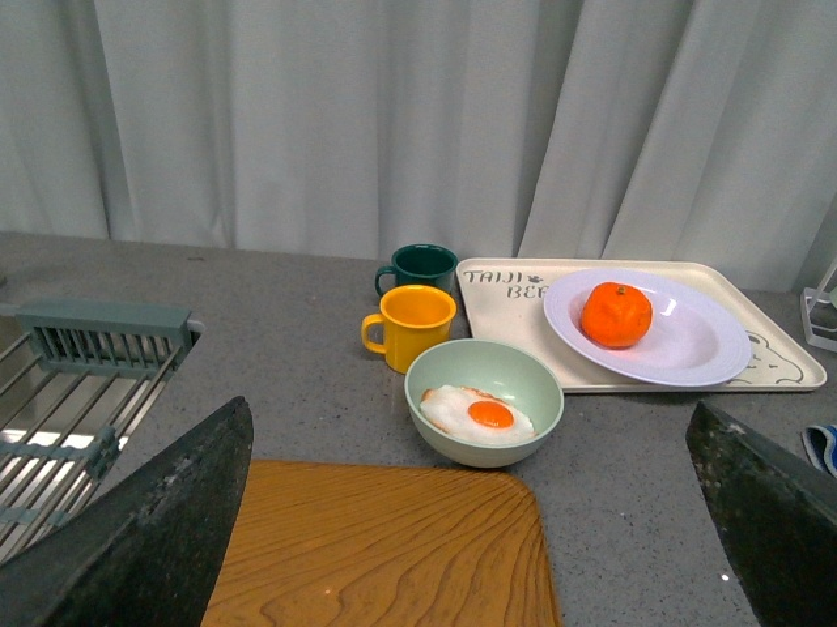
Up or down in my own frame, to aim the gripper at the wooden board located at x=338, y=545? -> down
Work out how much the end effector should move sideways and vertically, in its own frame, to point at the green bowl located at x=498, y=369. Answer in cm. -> right: 6.9 / down: 22.6
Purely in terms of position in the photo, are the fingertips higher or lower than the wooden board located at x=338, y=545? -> higher
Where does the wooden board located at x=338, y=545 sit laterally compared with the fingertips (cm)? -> left: 6.6
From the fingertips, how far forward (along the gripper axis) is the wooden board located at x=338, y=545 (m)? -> 0.161
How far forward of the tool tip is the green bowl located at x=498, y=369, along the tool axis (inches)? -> 13.2
